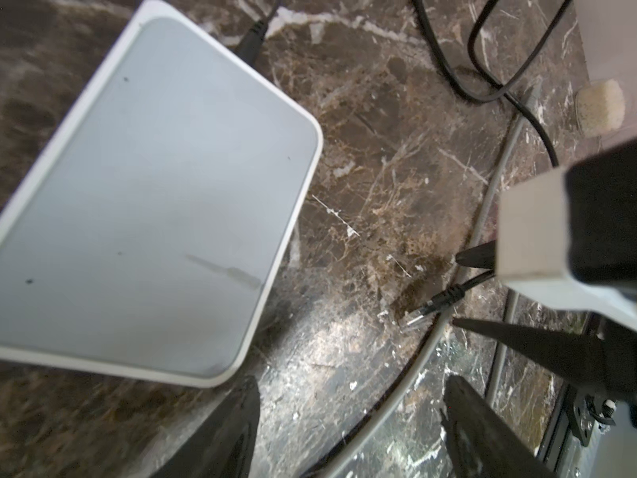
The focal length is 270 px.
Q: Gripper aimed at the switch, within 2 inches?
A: No.
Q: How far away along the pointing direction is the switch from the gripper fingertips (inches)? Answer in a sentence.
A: The fingertips would come level with the switch after a forward move of 0.6 inches.
